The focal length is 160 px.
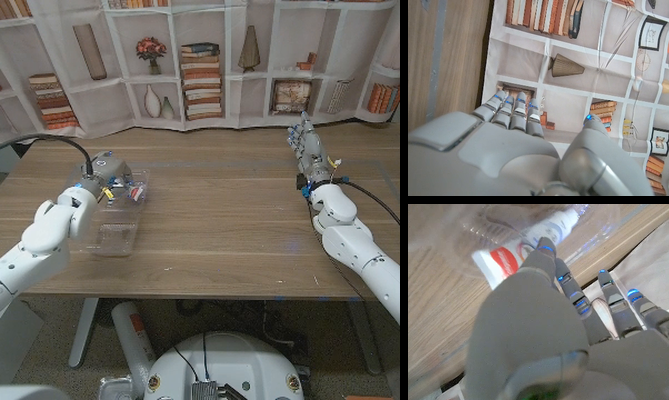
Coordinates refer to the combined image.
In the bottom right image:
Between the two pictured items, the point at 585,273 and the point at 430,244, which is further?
the point at 585,273

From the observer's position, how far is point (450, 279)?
202mm

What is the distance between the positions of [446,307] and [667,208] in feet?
1.439

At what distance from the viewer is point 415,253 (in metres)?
0.154

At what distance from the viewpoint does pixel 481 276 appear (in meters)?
0.223

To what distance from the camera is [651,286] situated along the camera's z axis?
383mm

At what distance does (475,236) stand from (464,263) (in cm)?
3.7

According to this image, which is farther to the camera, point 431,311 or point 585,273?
point 585,273

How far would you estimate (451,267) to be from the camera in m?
0.186

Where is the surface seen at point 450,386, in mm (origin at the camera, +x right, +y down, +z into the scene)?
(-430, 393, 876)

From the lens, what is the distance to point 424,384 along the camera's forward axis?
2.108ft

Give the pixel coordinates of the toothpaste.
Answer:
(523, 241)

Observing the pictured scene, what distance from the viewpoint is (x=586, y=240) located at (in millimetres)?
255

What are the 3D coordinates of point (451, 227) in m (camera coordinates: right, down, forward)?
(-0.071, -0.057, 0.145)

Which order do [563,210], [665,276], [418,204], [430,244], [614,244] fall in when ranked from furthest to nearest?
1. [665,276]
2. [614,244]
3. [563,210]
4. [430,244]
5. [418,204]

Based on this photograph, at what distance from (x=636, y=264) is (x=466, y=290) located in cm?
41.5

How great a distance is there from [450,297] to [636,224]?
34.9cm

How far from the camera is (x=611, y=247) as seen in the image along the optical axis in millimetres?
332
